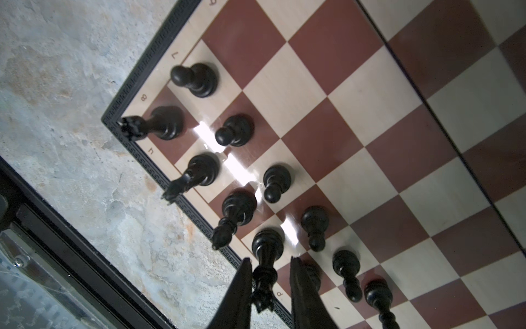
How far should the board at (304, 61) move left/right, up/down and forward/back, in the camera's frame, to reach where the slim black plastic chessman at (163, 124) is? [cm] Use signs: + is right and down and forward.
-7.3, +2.7, +0.8
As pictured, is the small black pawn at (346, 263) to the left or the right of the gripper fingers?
right
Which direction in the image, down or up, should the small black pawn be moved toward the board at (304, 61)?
up
